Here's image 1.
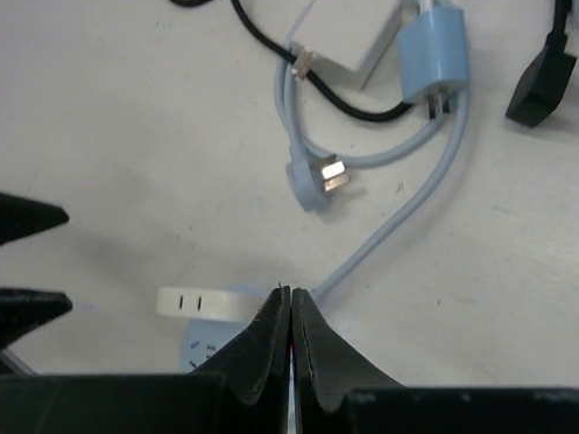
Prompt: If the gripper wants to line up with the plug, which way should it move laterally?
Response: right

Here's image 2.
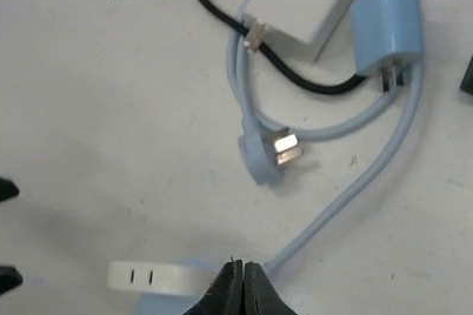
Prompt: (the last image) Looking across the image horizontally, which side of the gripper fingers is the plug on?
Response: right

